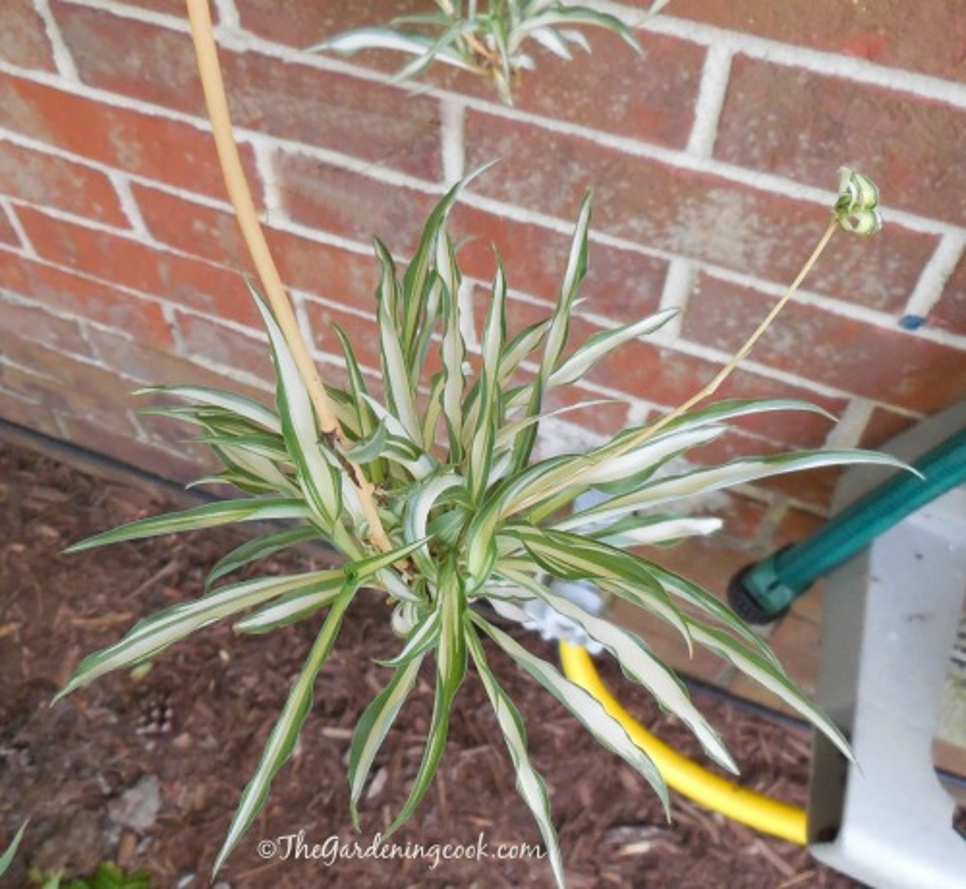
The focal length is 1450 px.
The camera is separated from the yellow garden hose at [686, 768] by 745 mm.
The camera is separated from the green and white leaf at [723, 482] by 533 mm.
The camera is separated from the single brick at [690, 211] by 540 mm.
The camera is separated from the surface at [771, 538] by 676 mm.
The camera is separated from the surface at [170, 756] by 789 mm.
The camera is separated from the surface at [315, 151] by 587 mm.
